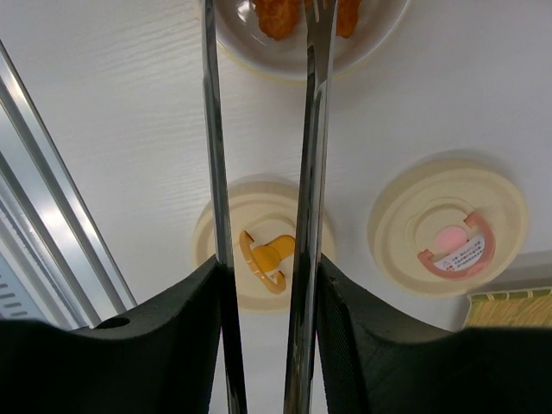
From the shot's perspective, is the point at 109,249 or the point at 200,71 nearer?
the point at 200,71

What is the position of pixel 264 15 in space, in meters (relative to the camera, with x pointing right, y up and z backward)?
(-0.006, 0.110, -0.189)

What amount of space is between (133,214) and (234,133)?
10.8 centimetres

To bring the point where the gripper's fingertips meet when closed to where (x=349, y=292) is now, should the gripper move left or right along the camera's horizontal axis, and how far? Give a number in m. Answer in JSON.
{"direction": "right", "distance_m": 0.025}

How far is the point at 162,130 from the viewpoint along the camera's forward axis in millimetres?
242

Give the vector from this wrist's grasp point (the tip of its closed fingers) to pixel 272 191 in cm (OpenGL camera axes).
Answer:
(0.2, 3.4, -10.1)

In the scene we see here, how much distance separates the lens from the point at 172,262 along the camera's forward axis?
29.2 centimetres

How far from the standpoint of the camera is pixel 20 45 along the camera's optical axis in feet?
0.716

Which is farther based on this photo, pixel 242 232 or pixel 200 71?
pixel 242 232

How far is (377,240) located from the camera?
26.0 cm

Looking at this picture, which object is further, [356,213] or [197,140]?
[356,213]

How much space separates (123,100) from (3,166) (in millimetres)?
113

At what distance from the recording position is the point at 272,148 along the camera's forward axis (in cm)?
24.6

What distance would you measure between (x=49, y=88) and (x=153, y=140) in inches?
2.99

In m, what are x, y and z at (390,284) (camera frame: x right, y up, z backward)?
(0.101, -0.065, -0.296)

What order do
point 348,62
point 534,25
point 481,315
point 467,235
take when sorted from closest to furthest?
point 348,62, point 534,25, point 467,235, point 481,315

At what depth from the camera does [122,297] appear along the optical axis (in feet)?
1.020

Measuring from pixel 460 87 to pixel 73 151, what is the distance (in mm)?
278

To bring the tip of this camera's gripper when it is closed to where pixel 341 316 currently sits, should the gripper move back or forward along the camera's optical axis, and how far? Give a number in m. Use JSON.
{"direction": "back", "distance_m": 0.068}

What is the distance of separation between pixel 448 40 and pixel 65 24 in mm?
243

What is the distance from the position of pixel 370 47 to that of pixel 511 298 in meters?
0.225

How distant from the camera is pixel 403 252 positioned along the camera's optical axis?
26.7 cm

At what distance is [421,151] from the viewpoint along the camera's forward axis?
0.800ft

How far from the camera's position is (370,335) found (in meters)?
0.061

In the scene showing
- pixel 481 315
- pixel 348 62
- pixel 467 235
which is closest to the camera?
pixel 348 62

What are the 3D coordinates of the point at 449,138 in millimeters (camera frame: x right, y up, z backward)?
(124, 51, -239)

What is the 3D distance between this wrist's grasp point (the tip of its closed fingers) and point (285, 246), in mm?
113
